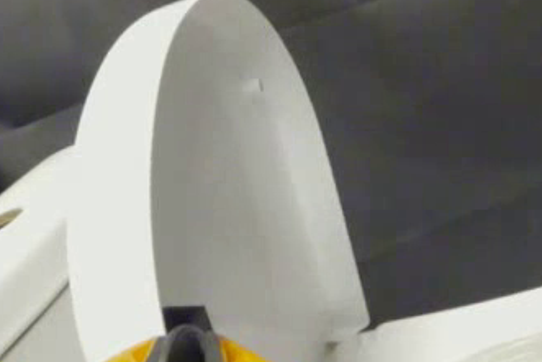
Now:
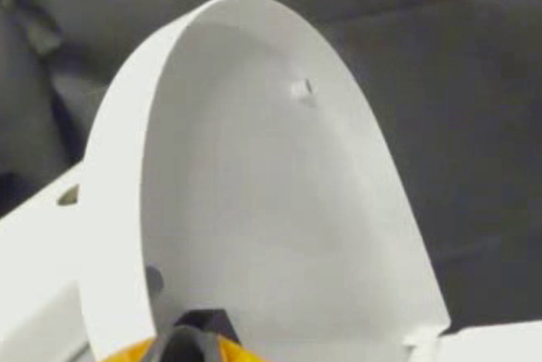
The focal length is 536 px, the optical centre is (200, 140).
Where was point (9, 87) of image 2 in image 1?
out of view
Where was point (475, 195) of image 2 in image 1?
[387, 197]
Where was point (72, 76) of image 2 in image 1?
out of view
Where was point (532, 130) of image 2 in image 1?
[434, 128]
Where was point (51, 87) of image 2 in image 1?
out of view
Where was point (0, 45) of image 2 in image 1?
out of view
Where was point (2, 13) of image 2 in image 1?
out of view
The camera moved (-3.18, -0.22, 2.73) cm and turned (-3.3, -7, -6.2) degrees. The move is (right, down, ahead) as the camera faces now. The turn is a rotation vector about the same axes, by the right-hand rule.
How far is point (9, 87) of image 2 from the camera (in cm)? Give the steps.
Same point in image 1: out of view, so can't triangulate
Depth by eye ~ 56.2 cm
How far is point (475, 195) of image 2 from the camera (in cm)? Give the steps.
Same point in image 1: (387, 197)
Lens distortion: too large to triangulate
Depth by eye ~ 62.0 cm
